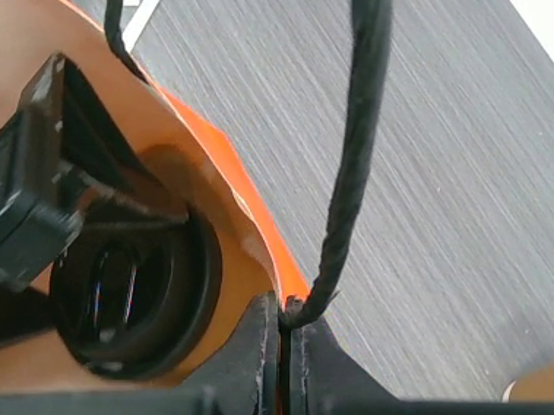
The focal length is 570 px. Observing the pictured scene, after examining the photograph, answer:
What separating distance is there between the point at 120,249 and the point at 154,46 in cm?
31.3

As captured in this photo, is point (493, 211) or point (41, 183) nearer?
point (41, 183)

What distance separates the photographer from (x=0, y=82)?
0.210m

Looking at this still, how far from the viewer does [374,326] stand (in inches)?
18.29

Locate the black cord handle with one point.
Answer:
(358, 114)

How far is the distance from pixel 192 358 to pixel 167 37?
0.359m

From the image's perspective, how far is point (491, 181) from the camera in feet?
1.879

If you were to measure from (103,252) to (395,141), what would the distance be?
368mm

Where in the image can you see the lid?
[129, 290]

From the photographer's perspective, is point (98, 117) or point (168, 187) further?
point (168, 187)

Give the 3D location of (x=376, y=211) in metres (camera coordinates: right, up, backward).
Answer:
(0.090, -0.004, -0.514)

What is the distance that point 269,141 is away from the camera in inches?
20.10

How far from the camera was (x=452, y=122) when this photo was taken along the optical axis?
0.589 m

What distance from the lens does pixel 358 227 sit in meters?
0.501

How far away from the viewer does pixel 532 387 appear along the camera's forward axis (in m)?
0.435

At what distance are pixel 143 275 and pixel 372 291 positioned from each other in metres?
0.277

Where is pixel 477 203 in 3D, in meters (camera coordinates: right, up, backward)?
(0.197, 0.003, -0.555)

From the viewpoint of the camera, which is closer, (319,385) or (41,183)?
(319,385)

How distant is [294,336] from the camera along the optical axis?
0.371ft
